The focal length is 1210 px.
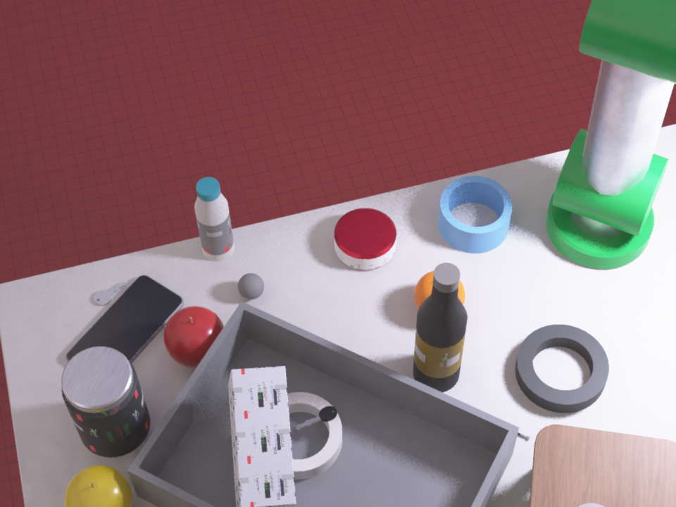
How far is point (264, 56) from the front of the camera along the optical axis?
9.627ft

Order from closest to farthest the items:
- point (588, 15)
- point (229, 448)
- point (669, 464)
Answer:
point (588, 15) < point (669, 464) < point (229, 448)

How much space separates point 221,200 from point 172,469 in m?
0.348

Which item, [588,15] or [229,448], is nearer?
[588,15]

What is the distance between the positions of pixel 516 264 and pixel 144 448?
56.3cm

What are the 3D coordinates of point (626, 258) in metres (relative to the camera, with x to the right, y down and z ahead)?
(0.386, 0.007, 1.620)

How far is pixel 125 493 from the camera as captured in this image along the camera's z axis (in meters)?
1.407

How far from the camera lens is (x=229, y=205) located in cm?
268.3

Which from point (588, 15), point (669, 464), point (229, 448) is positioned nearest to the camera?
point (588, 15)

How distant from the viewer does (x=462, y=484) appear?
1.461 m

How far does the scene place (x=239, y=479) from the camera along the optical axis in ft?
4.425

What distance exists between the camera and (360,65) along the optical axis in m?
2.912

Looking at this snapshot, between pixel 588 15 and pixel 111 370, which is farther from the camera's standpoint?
pixel 111 370

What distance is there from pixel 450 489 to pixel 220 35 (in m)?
1.779

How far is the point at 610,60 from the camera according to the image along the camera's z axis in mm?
1294

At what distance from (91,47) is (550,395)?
1828 millimetres

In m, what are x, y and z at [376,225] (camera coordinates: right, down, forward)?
(0.052, -0.038, 1.638)

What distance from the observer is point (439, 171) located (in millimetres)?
2728

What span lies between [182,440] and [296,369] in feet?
0.564

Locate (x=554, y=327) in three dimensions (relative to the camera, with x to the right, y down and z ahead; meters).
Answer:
(0.279, 0.096, 1.557)

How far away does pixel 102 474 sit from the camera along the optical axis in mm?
1403

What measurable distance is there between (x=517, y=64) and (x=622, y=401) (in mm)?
1527

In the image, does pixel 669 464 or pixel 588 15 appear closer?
pixel 588 15
